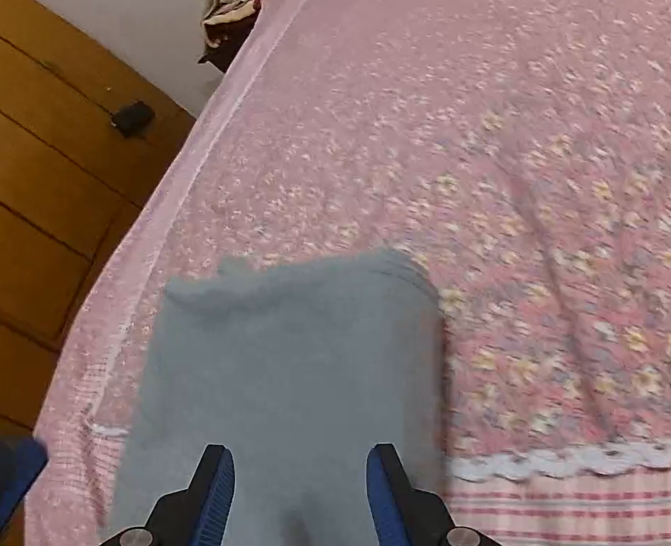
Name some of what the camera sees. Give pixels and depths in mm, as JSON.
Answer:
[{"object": "pink floral bed", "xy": [622, 166], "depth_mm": 168}]

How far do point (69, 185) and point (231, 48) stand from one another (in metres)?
1.07

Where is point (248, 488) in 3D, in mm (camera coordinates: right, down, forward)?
(-38, 94, 175)

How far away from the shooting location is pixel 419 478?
0.14 meters

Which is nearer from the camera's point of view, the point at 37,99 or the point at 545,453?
the point at 545,453

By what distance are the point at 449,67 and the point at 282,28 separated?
2.536ft

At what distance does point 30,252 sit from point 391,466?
2174 mm

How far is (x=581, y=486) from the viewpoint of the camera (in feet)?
0.37

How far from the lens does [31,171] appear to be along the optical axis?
5.890 feet

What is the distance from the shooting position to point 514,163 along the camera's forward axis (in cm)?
21.4

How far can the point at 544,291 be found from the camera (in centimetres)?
16.3

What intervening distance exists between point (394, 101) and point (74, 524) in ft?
1.52

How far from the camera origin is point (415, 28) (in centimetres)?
40.5

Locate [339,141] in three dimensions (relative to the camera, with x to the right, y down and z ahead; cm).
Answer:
(0.5, -11.1, 35.7)

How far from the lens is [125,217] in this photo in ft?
7.16

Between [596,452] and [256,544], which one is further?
[256,544]

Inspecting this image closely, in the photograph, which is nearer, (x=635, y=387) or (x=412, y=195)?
(x=635, y=387)

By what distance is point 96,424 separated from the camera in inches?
14.33
